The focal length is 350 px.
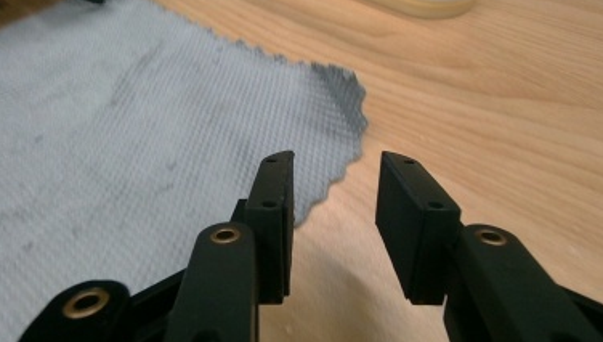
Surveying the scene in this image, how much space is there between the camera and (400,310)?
0.115m

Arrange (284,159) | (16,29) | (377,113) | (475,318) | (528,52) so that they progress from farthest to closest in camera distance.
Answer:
(16,29), (528,52), (377,113), (284,159), (475,318)

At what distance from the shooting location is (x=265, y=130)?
6.48 inches

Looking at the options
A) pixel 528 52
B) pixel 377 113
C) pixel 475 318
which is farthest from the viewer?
pixel 528 52

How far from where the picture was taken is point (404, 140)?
0.159m

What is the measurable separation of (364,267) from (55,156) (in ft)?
0.472

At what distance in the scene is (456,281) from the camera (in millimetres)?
69

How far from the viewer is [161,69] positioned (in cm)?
19.5

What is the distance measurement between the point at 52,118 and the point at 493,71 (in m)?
0.230

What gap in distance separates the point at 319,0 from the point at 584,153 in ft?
0.588

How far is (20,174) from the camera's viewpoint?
0.501 ft

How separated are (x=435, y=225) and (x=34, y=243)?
14.3cm

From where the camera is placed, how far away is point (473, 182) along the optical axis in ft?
0.473

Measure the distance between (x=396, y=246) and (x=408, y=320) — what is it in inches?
1.67

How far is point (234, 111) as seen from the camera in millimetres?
173

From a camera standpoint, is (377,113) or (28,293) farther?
(377,113)

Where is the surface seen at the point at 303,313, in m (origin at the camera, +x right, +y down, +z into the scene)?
(0.001, 0.047, 0.115)

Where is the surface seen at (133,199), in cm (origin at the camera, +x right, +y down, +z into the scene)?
(-6.8, 1.2, 14.3)

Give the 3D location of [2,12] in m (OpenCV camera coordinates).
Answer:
(-0.201, -0.107, 0.236)

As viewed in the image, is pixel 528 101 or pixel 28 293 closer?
pixel 28 293

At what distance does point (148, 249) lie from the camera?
0.426 feet

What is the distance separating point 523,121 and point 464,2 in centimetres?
9.7

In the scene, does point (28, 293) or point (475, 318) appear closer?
point (475, 318)
